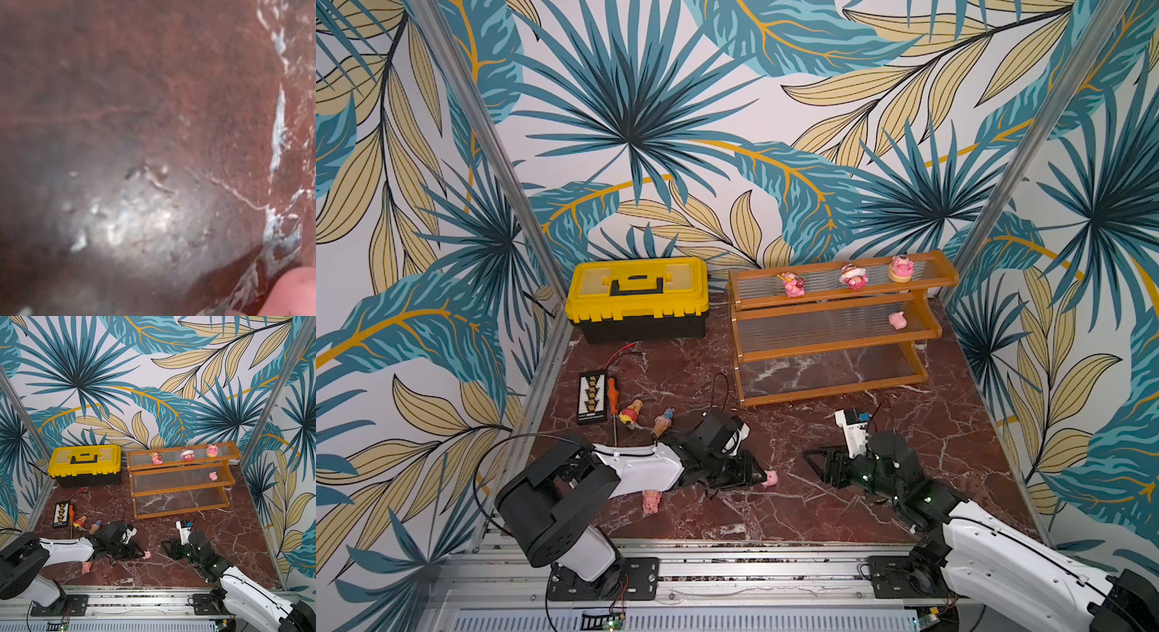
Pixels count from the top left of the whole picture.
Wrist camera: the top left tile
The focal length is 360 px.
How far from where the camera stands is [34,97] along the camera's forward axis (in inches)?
2.71

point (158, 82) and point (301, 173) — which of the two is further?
point (301, 173)

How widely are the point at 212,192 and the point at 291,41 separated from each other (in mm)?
45

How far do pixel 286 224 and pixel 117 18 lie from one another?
7.3cm

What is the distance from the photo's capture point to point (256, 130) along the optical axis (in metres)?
0.095

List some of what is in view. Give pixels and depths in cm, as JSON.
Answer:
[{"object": "tabletop", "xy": [16, 92], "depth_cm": 6.7}]

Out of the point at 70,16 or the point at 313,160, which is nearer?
the point at 70,16

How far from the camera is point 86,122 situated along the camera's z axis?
7.3 cm

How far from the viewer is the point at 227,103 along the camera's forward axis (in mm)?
89

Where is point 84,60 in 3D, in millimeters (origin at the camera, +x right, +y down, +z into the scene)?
(-12, -16, 72)

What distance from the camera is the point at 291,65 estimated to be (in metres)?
0.098

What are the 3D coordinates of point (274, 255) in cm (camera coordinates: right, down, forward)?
(3.6, 2.9, 10.7)

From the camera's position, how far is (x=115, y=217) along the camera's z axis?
0.079 m

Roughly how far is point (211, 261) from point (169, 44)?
51 mm

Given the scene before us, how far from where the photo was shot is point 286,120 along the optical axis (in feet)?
0.330

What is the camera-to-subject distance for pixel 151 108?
0.260 ft

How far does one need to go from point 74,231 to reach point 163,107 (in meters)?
0.029
